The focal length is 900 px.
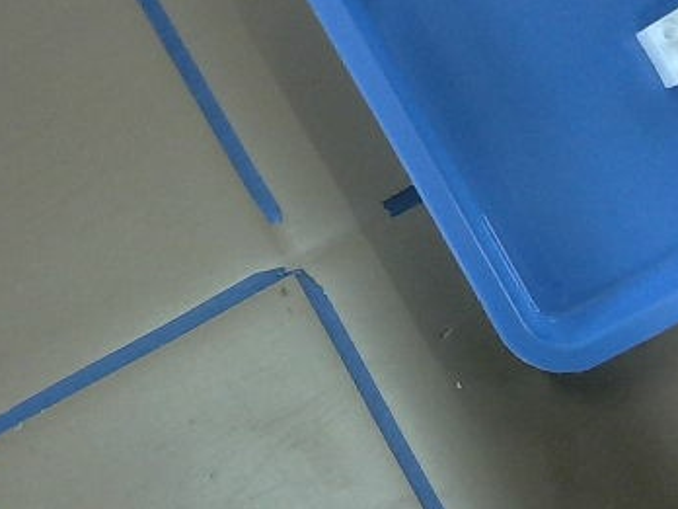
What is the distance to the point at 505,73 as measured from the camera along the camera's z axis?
1.570 ft

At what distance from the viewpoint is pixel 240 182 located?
49.3cm

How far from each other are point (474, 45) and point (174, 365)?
0.238 meters

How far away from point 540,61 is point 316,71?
118 millimetres

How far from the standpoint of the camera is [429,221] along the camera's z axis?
488 mm

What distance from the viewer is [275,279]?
0.495 meters

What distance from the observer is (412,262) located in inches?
19.28

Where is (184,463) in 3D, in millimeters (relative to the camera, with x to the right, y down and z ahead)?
(-88, 118, 506)

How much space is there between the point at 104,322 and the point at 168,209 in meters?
0.074

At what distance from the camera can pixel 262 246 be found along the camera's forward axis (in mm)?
494

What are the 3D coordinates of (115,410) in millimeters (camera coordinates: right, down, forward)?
(-126, 88, 506)

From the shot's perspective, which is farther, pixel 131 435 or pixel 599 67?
pixel 131 435

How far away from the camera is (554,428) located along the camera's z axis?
49.1 centimetres

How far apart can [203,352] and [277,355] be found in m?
0.042

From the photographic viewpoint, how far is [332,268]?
1.617ft

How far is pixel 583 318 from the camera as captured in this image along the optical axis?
478mm

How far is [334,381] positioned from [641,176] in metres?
0.197

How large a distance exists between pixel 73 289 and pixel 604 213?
293 millimetres

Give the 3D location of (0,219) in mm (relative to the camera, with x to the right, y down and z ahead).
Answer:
(-189, -20, 503)
